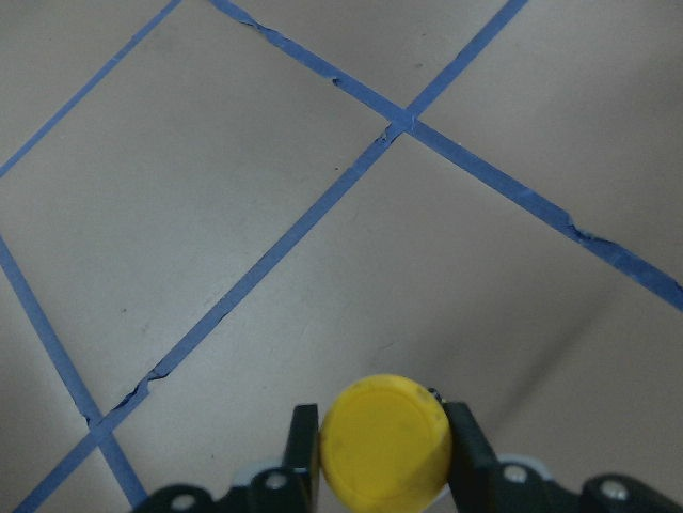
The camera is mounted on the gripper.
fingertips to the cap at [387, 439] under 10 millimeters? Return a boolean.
False
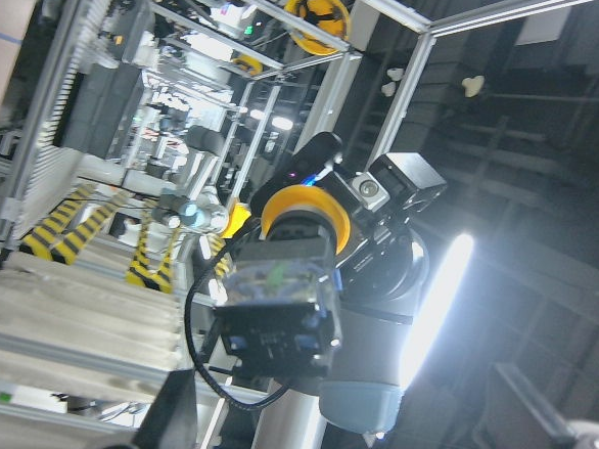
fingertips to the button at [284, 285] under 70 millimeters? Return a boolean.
True
